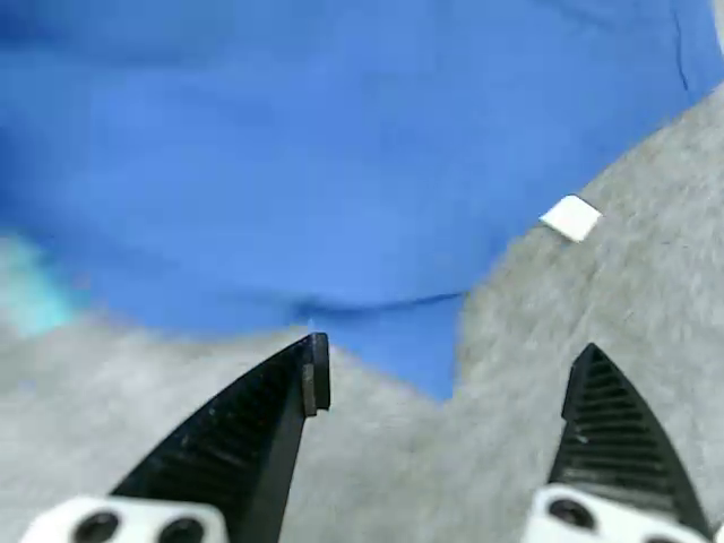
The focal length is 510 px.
Tell me by how much the surface at (475,390) is farther from the camera than the surface at (595,454).
1. 67 millimeters
2. 141 millimeters
3. 31 millimeters
2
Of the surface at (395,395) and the surface at (217,137), which one is farther from the camera?
1. the surface at (217,137)
2. the surface at (395,395)
2
What distance separates the surface at (475,390) from the surface at (395,395)?
1. 51 millimeters
2. 36 millimeters
2
Work out how far the surface at (25,180) is from the surface at (217,137).
1. 11 millimeters
2. 21 millimeters
3. 39 millimeters
4. 73 millimeters
4
Looking at this photo, what's the depth of the surface at (715,45)?
1. 344 millimeters
2. 194 millimeters
2
Next, the distance between the surface at (505,98) and the surface at (715,45).
1. 82 millimeters
2. 169 millimeters
3. 39 millimeters
4. 352 millimeters
1
